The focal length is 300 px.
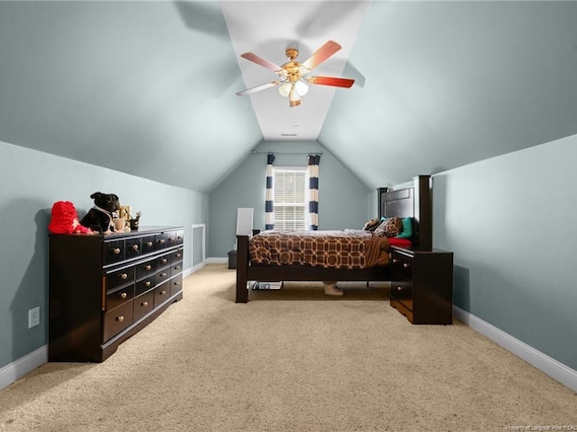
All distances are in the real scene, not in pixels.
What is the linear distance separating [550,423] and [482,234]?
1574 millimetres

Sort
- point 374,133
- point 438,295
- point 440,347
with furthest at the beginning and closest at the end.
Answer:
1. point 374,133
2. point 438,295
3. point 440,347

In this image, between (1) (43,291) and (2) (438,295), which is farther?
(2) (438,295)

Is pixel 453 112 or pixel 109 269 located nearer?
pixel 109 269

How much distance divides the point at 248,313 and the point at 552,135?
295 cm

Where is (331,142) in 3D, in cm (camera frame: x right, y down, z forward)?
(85, -145, 590)

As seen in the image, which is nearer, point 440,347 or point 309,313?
point 440,347

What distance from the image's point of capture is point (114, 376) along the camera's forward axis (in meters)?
1.93

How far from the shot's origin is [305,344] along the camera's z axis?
2435 millimetres

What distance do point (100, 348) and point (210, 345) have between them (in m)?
0.77

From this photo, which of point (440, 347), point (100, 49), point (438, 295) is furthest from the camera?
point (438, 295)

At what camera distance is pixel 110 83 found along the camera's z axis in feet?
7.16

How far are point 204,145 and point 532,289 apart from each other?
4055 millimetres

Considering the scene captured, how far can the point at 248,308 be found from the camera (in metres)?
3.38

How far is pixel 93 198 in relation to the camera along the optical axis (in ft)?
7.99

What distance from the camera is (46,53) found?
1660mm

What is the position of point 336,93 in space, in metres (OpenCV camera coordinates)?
(0.65, -1.65, 4.01)

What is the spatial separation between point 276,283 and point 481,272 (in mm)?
2596

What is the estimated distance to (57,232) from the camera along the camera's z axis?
2.11 m

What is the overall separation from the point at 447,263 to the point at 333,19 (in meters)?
2.42

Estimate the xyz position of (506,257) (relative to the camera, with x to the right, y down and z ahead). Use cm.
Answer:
(176, 33, 240)

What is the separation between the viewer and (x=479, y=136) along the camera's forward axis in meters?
2.51

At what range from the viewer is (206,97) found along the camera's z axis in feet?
11.1
